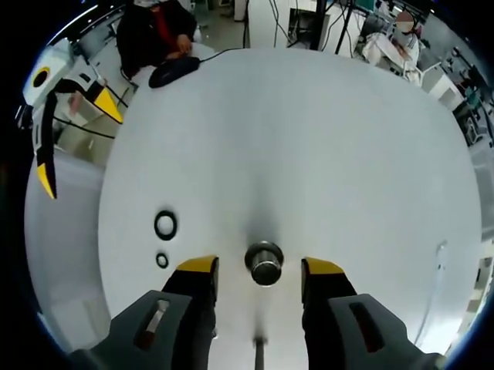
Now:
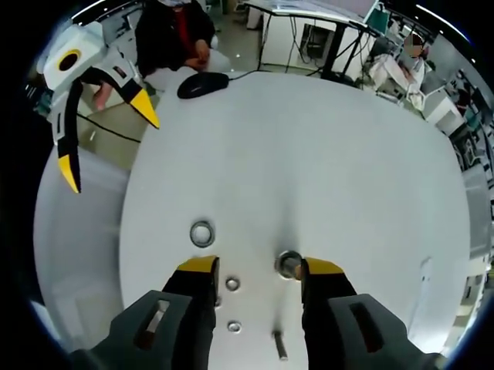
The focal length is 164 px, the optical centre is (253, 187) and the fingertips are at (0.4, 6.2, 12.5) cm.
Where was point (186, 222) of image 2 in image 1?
[152, 213]
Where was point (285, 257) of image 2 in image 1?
[259, 250]
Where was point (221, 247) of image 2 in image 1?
[186, 240]
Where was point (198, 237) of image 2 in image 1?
[161, 229]
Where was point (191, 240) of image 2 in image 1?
[155, 231]
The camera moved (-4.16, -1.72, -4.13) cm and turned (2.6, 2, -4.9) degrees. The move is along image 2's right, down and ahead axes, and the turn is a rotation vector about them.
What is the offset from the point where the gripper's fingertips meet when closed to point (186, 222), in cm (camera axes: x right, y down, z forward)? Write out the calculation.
In image 1: (152, 213)
Lens distortion: too large to triangulate
Depth by eye ~ 20.6 cm
Right of the camera ~ -9.1 cm
Down from the camera ~ 4.7 cm
Offset = (right, down, depth) - fingertips = (-9.1, 4.7, 20.6) - (0.4, 6.2, 12.5) = (-9.5, -1.5, 8.1) cm
If I closed now, would that point be between the fingertips? no
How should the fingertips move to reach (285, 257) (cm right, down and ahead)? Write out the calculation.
In image 1: (259, 250)
Lens distortion: small
With the camera's turn undone = (259, 250) rotated by (-2.6, -2, 4.9) degrees = (248, 259)
Parallax in x = 248 - 285 = -37 px
Pixels from centre = 248 - 253 = -5 px
Depth = (focal length * move right - pixels from centre * move ahead) / parallax = (164 * (-4.16) - (-5) * (-4.13)) / (-37) = (-682.24 - 20.65) / (-37) = -702.89 / (-37) = 19.0 cm
Right of the camera ~ 4.1 cm
Down from the camera ~ 8.8 cm
Offset = (right, down, depth) - fingertips = (4.1, 8.8, 19.0) - (0.4, 6.2, 12.5) = (3.7, 2.6, 6.5) cm
If I closed now, would that point be between the fingertips? no
